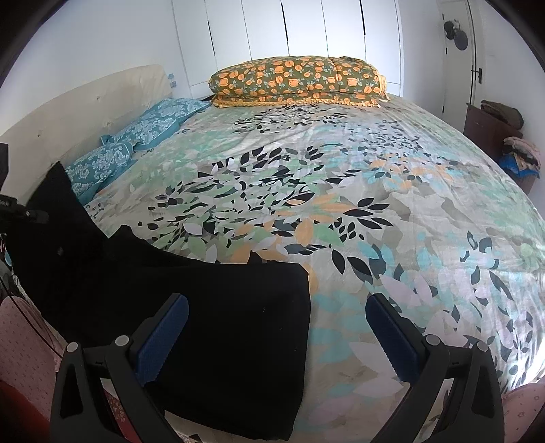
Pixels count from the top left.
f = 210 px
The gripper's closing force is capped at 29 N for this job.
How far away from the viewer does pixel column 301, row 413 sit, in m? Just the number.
0.128
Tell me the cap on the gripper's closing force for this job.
The gripper's closing force is capped at 29 N.
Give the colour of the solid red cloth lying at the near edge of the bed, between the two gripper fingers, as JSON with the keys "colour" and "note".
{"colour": "black", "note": "The cloth between the gripper fingers is black, not red."}
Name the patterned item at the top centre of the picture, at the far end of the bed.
A folded quilt
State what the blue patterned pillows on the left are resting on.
The blue patterned pillows are resting on the bed.
